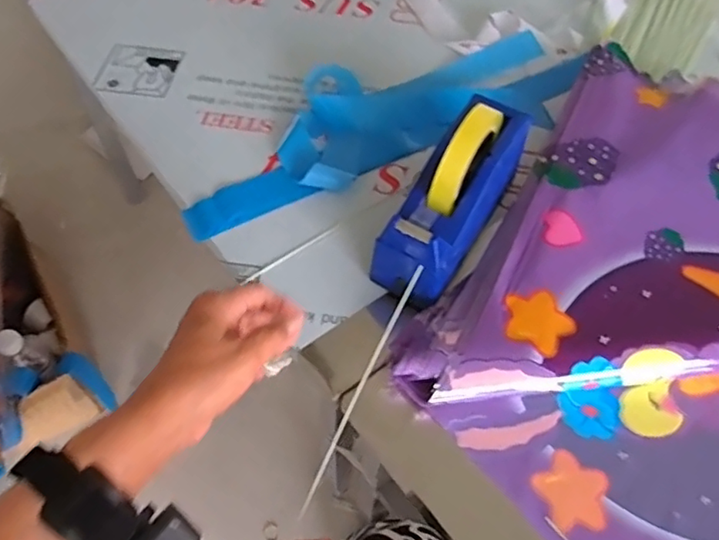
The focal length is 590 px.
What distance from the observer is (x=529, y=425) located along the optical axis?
0.51 m

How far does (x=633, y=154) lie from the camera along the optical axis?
60.9cm

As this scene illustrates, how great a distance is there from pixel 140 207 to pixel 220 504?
2.023ft

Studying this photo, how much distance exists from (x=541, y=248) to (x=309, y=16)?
0.48 metres

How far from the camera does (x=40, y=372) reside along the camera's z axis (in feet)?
2.71

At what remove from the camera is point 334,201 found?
63.5cm

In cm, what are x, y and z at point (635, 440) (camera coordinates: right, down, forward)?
(23.5, 14.6, 50.5)

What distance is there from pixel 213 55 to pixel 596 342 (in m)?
0.58

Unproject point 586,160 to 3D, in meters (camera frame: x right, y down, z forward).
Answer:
(0.234, -0.114, 0.612)

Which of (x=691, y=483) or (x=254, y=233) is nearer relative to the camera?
(x=691, y=483)

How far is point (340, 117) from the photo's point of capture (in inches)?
27.40

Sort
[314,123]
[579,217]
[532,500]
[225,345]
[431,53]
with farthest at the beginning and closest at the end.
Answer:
[431,53], [314,123], [579,217], [532,500], [225,345]

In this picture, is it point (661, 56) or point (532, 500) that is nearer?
point (532, 500)

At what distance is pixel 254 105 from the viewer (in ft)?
2.36

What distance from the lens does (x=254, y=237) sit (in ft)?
2.00

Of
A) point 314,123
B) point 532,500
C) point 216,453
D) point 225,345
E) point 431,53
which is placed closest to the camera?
point 225,345

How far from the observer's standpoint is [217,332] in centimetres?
35.6

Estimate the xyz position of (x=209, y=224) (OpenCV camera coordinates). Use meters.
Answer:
(-0.156, -0.048, 0.614)

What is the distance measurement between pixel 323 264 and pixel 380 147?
17.2cm

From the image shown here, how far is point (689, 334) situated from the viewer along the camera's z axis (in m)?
0.51

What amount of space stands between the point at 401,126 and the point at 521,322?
297 mm

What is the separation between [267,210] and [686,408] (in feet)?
1.44
